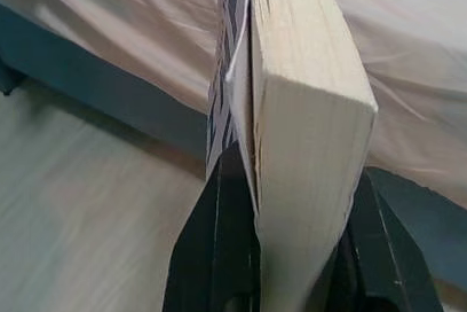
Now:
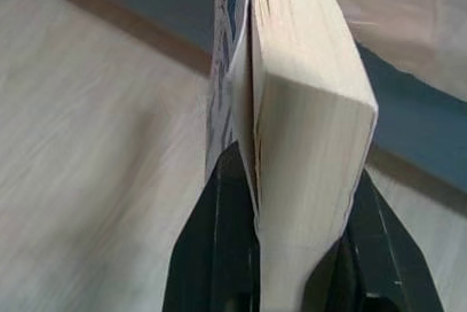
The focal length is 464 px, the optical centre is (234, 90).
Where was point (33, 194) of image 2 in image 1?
out of view
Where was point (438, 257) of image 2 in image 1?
out of view
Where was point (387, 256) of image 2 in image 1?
on the gripper
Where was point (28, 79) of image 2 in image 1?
[100, 226]
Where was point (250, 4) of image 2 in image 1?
on the gripper
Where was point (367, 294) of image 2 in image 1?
on the gripper
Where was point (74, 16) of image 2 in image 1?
[143, 161]
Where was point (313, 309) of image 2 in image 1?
on the gripper
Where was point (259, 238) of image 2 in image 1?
on the gripper
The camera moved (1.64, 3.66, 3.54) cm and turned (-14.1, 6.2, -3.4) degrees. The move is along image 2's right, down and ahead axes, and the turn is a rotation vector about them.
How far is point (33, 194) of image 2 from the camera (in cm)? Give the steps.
In image 1: out of view, so can't triangulate
Estimated depth ≈ 67.4 cm
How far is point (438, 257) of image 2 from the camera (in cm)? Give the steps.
In image 1: out of view, so can't triangulate
Estimated depth ≈ 68.8 cm
